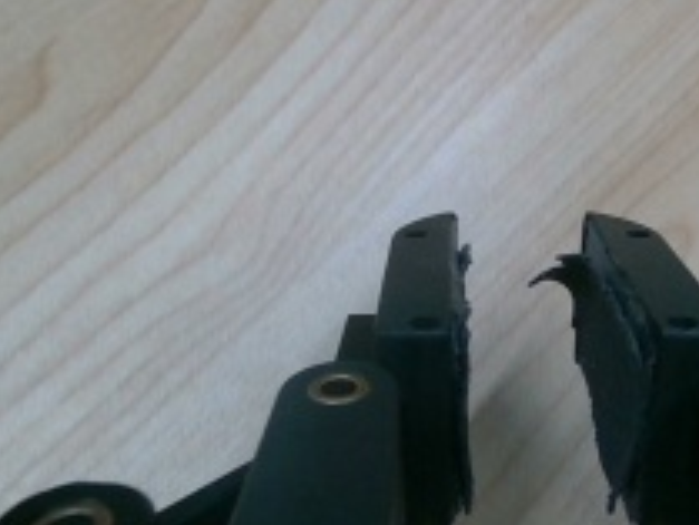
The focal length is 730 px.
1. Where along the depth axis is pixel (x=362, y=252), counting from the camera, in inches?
5.5 inches.
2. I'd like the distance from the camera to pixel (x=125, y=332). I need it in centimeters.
13.7 centimeters.
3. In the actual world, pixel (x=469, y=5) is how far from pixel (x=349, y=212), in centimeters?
6.2 centimeters.
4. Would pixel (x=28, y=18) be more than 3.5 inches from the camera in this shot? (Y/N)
Y.
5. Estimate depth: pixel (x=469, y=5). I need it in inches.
6.6 inches.
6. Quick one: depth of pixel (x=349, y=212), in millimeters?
143 millimeters.
